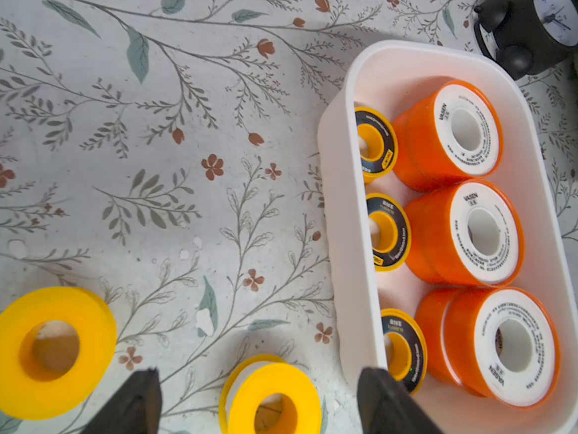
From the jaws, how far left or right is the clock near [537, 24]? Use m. Right 0.260 meters
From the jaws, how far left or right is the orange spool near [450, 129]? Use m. Right 0.131 meters
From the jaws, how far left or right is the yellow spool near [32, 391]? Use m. Left 0.114 meters
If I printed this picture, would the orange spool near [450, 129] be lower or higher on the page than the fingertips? Higher
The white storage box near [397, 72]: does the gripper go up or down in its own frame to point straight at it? Up
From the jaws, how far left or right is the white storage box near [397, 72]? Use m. Right 0.098 meters
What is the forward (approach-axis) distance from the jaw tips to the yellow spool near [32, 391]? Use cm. 4.4 centimeters
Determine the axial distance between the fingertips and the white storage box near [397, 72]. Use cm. 20.5 centimeters
